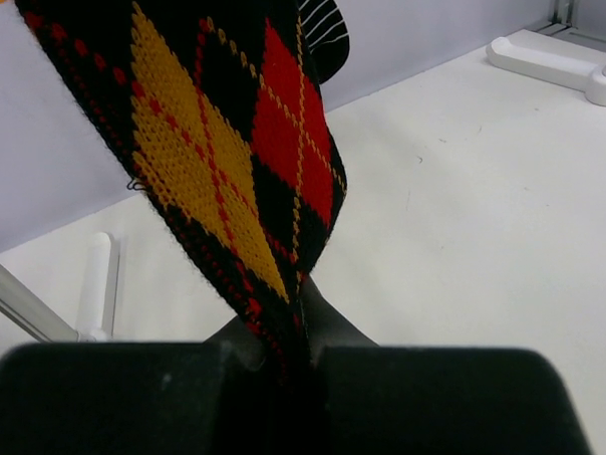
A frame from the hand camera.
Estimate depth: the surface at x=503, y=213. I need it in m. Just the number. 0.358
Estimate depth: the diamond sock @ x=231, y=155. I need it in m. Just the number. 0.087
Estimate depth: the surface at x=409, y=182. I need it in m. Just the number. 0.428
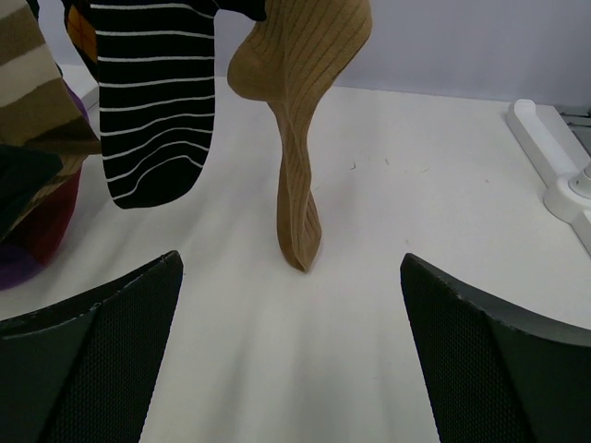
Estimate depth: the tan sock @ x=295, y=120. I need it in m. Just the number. 0.208
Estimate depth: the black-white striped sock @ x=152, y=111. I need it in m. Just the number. 0.189
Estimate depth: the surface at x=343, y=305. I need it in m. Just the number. 0.288
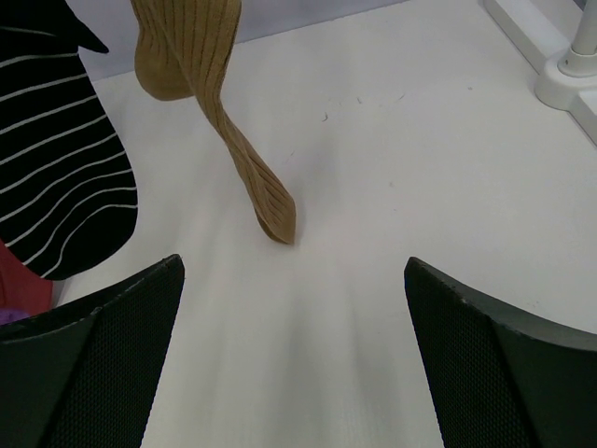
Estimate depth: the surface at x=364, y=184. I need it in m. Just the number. 0.332
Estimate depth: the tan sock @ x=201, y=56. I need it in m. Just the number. 0.175
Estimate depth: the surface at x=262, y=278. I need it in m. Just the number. 0.304
